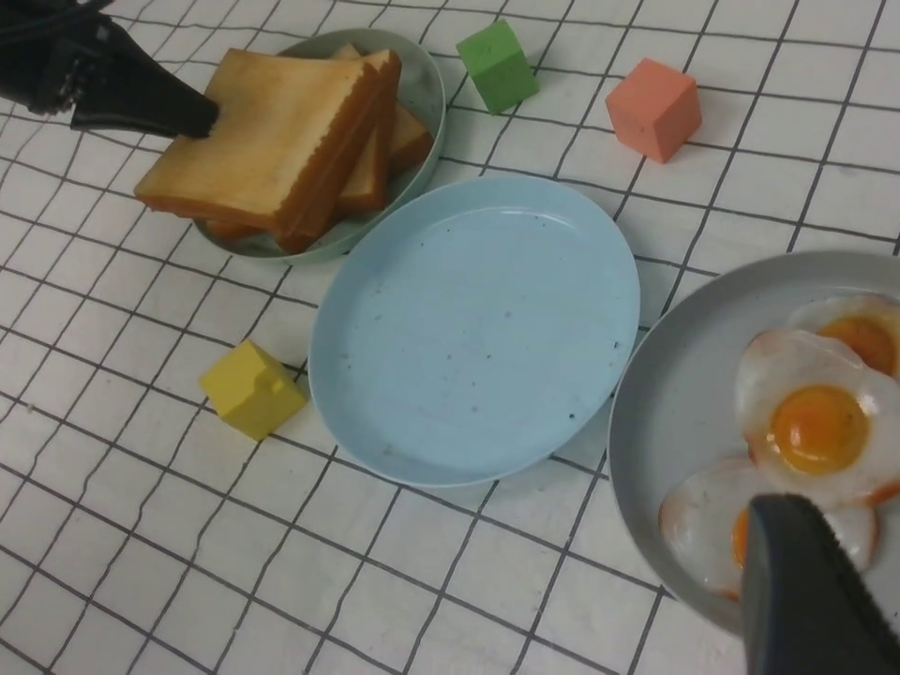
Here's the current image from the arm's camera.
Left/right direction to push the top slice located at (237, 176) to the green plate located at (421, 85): right.
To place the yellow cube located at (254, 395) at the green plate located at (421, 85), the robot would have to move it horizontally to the right in the image.
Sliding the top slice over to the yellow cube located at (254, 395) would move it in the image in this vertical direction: down.
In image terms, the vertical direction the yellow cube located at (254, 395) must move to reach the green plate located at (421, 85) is up.
